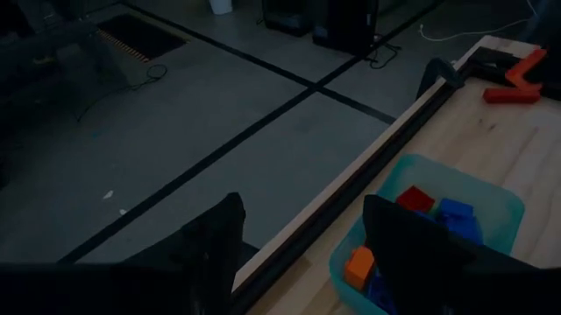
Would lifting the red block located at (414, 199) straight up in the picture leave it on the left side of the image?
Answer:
no
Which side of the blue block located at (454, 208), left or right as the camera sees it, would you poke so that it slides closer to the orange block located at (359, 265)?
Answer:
right
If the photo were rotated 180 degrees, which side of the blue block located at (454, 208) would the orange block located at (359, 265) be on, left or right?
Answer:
right
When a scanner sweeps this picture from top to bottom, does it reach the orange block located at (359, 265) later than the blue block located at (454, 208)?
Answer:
yes
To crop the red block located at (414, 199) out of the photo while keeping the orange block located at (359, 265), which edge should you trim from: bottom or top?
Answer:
top
